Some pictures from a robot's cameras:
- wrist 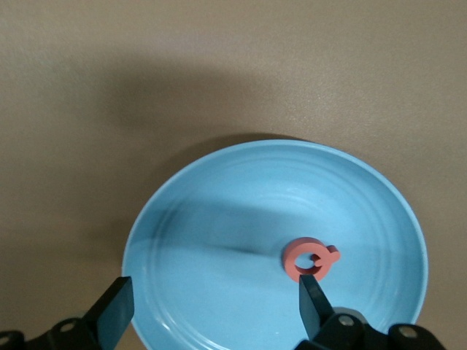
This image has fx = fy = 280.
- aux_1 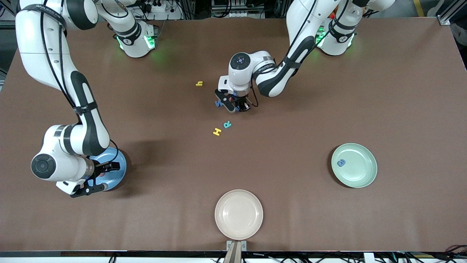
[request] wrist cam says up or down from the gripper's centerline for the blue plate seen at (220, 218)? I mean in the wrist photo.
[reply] Up
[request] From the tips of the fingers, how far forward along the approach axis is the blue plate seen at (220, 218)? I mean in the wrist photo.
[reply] About 31 mm
